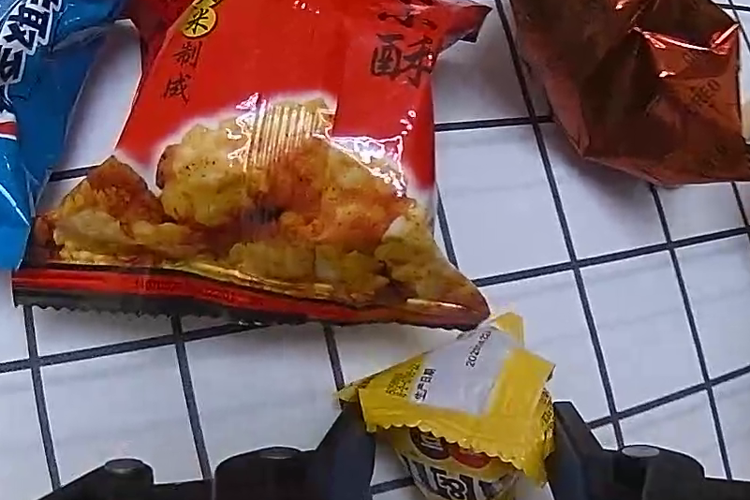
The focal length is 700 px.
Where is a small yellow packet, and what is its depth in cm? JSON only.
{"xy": [463, 412], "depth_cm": 13.6}
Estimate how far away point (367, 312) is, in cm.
14.5
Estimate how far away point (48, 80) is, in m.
0.137
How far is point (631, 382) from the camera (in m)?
0.201
